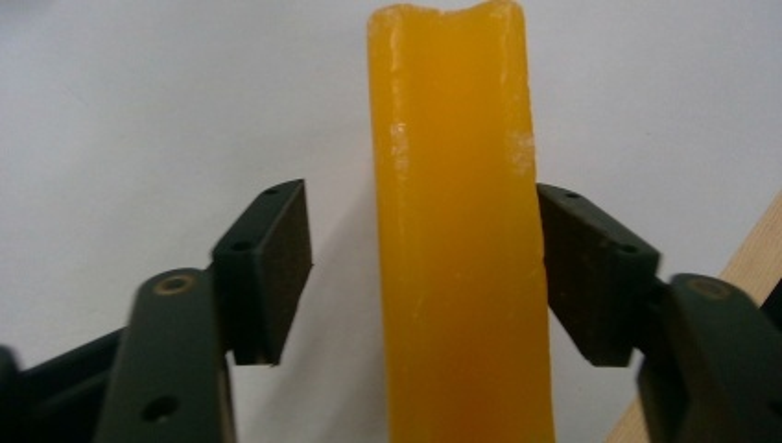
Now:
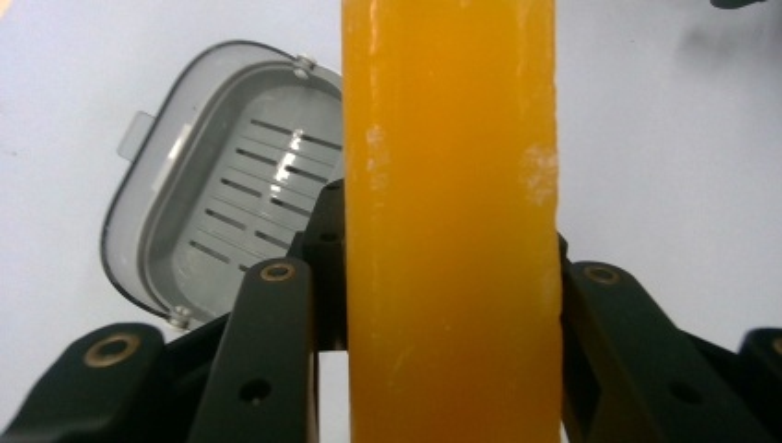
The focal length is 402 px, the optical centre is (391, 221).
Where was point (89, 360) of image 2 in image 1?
on the gripper
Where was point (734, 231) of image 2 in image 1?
out of view
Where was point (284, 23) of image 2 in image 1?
out of view
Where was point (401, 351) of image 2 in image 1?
moved
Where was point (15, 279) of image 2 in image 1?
out of view
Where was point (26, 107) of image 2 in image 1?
out of view
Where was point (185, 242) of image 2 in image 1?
out of view
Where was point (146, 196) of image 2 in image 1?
out of view
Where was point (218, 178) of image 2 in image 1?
out of view
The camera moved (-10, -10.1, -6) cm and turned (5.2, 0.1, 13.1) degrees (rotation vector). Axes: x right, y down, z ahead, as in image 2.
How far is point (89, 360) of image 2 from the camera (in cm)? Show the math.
Match in image 1: it moves with the camera, so can't triangulate
Depth by eye ~ 5.7 cm
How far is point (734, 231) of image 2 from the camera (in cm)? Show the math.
Match in image 1: out of view, so can't triangulate
Depth by eye ~ 21.5 cm
